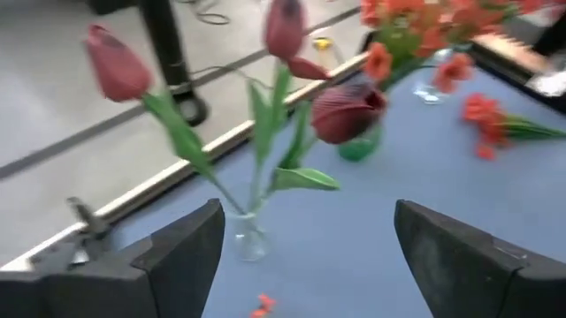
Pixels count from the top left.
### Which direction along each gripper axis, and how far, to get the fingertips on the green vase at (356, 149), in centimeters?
right 10.8; down 8.9; forward 36.1

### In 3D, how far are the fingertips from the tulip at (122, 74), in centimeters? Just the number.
13.7

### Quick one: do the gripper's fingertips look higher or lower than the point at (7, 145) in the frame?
lower

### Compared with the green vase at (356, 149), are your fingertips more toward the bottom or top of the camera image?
bottom

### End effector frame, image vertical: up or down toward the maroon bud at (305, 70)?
up

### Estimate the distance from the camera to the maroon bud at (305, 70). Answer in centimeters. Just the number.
22.6

